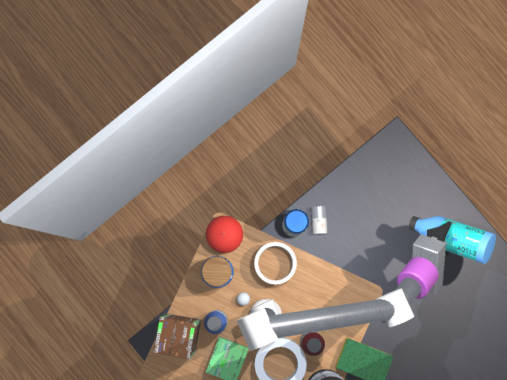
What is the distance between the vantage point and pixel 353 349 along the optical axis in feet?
6.668

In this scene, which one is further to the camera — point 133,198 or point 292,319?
point 133,198

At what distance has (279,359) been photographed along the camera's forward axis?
6.779ft

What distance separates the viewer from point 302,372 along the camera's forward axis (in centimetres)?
201.6

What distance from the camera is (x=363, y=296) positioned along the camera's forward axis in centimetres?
208.0

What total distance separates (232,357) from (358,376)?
0.279 m

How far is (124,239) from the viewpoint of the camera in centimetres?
270.5

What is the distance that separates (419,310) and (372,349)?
0.143 m

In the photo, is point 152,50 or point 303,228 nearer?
point 303,228

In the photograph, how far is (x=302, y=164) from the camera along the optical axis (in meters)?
2.727

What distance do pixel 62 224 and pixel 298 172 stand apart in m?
0.750

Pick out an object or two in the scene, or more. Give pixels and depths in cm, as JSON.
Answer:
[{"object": "jar", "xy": [217, 271], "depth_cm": 198.1}, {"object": "bottle", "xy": [312, 343], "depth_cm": 195.9}]

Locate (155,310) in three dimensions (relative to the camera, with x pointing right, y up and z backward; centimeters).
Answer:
(-28.3, -35.0, -268.5)

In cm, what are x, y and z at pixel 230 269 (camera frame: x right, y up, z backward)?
(-5.0, -17.0, -198.2)

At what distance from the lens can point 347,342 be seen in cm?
203.4

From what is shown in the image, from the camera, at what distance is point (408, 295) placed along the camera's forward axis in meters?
1.763

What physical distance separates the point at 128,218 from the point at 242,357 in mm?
807

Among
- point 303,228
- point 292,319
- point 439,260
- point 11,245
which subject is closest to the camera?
point 292,319
